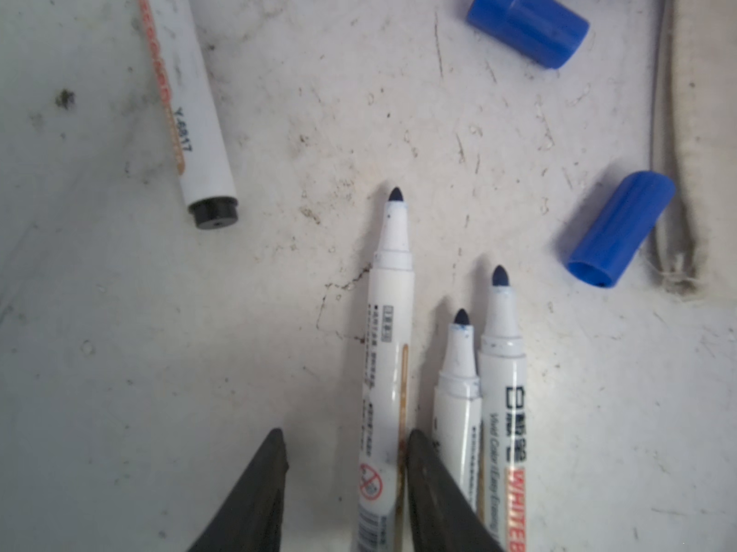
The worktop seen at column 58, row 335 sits 9.0cm from the camera.
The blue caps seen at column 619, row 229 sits 9.8cm from the camera.
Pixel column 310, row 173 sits 9.8cm from the camera.
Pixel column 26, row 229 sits 8.9cm from the camera.
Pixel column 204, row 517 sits 9.5cm from the camera.
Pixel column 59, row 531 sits 9.0cm from the camera.
